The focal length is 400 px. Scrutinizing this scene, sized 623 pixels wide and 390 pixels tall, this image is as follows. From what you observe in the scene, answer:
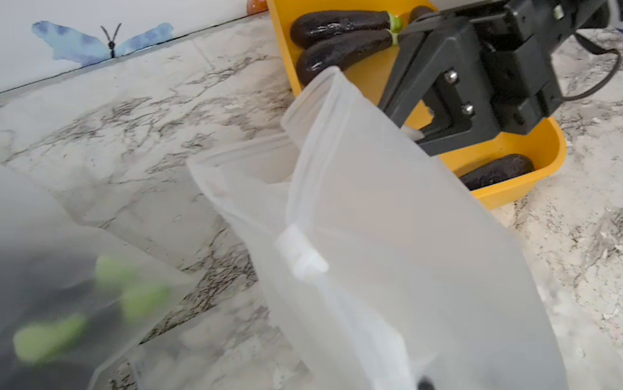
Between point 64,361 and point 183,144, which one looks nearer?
point 64,361

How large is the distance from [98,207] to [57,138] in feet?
0.32

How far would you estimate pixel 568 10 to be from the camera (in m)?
0.20

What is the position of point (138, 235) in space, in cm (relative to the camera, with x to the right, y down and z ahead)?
(-14.9, 3.3, 40.7)

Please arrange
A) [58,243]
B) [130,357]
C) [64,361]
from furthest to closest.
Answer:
[58,243] > [130,357] > [64,361]

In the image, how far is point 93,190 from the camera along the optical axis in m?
0.43

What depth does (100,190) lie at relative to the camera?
434mm

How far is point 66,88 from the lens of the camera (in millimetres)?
508

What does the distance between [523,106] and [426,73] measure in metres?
0.06

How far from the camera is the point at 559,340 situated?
326mm

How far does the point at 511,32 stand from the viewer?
0.592 feet

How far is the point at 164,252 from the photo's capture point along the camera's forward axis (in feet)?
1.30

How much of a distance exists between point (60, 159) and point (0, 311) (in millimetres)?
166

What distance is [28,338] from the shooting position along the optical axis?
318 mm

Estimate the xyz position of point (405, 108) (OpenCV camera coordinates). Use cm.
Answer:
(4.9, -4.2, 19.9)

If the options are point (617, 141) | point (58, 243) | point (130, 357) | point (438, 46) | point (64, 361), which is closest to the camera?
point (438, 46)

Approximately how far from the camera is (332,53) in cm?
48.4

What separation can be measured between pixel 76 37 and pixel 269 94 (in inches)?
8.97

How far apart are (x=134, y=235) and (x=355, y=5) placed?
1.213 ft

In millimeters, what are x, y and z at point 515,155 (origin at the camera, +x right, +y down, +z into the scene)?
(217, -39, 387)

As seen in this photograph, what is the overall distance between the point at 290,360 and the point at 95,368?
0.13 metres

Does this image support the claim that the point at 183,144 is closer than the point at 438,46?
No

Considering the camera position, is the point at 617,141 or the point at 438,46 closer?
the point at 438,46
